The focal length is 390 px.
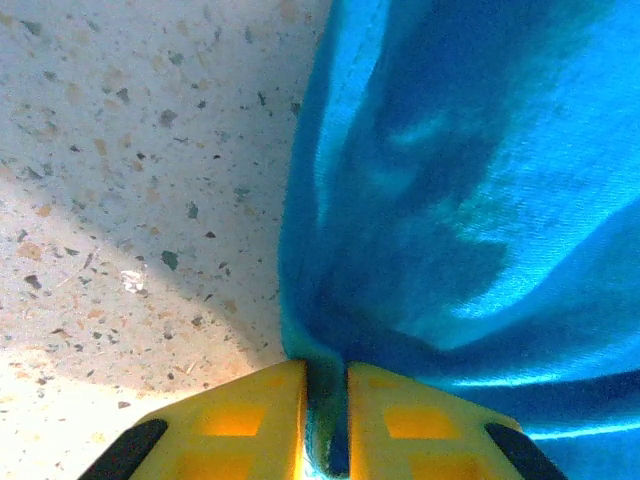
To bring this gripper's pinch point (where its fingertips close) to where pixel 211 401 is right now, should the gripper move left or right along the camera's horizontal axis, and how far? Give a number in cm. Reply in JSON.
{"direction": "left", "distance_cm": 2.1}

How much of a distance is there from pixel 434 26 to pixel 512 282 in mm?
56

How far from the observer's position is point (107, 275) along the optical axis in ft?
0.266

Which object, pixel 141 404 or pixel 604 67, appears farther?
pixel 141 404

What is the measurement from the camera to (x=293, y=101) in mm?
75

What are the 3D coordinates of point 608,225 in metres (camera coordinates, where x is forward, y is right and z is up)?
(0.085, 0.064, 0.003)

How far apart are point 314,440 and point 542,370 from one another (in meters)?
0.059

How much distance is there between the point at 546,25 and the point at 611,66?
0.047 feet

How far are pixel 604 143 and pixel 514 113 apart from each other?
0.019m

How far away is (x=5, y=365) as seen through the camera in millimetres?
85

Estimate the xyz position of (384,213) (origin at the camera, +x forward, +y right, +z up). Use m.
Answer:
(0.084, 0.014, 0.006)

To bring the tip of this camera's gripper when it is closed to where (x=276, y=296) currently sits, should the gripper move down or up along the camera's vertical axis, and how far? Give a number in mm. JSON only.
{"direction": "up", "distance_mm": 21}

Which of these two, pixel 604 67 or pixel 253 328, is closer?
pixel 604 67

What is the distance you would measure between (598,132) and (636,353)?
59 mm

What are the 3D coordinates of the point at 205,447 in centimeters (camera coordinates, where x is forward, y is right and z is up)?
(5.8, -1.7, -3.1)

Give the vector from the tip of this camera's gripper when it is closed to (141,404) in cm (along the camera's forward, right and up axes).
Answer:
(0.0, -4.4, -0.6)

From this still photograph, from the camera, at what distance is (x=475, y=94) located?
74mm

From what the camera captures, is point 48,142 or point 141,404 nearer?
point 48,142

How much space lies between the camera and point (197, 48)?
2.72 inches

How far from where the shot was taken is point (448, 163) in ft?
0.260

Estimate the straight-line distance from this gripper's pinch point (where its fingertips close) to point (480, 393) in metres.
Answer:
0.043

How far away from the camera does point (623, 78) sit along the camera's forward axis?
0.232 ft

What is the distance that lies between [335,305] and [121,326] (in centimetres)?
4.8

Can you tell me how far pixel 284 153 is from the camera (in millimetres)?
78

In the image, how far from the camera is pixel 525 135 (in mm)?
74
